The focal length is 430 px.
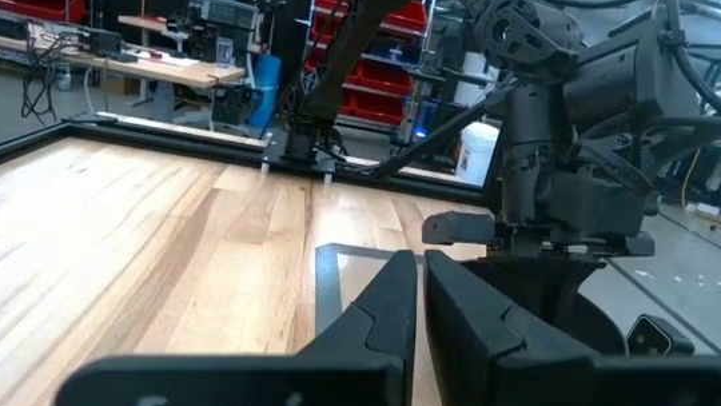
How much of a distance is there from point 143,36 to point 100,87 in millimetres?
527

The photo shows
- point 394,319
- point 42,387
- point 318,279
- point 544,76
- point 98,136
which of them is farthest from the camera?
point 98,136

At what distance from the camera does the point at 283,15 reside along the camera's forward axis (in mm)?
3845

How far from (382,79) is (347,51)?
368.5 cm

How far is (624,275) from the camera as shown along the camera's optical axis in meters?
2.90

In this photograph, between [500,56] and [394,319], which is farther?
[500,56]

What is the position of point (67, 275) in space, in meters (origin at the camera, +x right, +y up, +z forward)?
(-0.252, -0.063, 0.383)

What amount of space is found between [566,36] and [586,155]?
10.1 centimetres

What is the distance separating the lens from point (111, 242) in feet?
1.46

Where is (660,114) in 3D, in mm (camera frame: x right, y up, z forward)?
(194, 58, 267)

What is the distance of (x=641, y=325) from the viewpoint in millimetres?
411

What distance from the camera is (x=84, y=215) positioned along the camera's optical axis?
0.49 meters

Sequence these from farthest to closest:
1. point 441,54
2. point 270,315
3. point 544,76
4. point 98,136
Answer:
point 441,54 → point 98,136 → point 270,315 → point 544,76

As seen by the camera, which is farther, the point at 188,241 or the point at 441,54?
the point at 441,54

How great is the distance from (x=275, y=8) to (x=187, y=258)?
373.3 centimetres

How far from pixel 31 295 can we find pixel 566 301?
0.42 metres

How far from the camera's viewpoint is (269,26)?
12.157 ft

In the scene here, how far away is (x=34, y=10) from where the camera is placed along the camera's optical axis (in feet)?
12.12

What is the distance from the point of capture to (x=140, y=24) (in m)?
3.53

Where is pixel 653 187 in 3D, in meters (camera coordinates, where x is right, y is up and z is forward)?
(0.208, 0.011, 0.294)

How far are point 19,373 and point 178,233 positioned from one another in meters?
0.22

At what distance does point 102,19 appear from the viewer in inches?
148.40

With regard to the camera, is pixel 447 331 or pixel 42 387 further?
pixel 42 387
